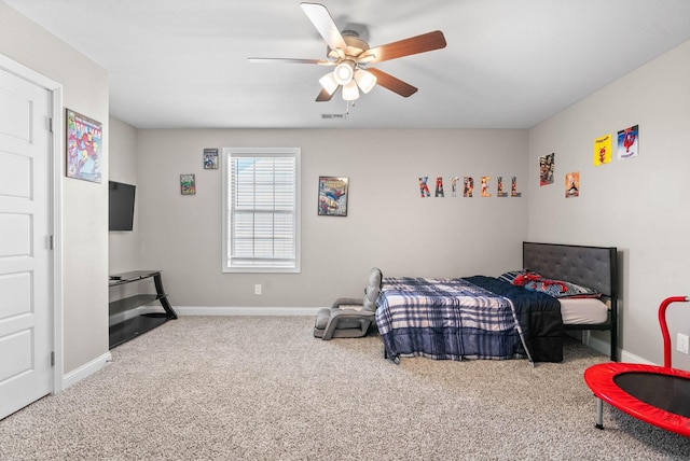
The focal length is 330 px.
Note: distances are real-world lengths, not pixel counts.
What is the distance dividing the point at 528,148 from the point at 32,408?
18.3 ft

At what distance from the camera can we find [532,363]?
291cm

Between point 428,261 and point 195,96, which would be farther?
point 428,261

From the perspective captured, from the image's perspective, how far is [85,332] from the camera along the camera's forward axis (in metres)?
2.66

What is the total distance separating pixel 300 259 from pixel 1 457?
3.14 m

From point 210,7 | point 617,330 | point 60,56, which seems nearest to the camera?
point 210,7

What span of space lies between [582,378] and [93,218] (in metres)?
4.16

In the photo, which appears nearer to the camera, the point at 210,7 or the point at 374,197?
the point at 210,7

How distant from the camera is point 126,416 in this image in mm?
2094

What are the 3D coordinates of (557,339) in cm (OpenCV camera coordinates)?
(190, 98, 296)

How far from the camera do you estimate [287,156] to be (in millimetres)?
4543

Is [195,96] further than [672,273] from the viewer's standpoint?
Yes

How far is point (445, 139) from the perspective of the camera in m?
4.50

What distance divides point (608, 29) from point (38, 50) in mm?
3870

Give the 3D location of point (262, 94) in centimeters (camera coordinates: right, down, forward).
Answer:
(-84, -139, 337)

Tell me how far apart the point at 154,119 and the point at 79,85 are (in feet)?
5.14

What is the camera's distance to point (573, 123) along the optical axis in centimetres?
361

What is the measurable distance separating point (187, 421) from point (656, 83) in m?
4.23

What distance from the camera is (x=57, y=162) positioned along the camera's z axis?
2.36 m

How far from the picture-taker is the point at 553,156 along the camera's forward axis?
395cm

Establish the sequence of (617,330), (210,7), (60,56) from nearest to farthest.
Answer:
(210,7), (60,56), (617,330)

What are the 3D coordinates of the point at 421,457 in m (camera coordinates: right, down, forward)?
(0.40, 1.18, 1.72)

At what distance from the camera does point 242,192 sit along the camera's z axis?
458 cm
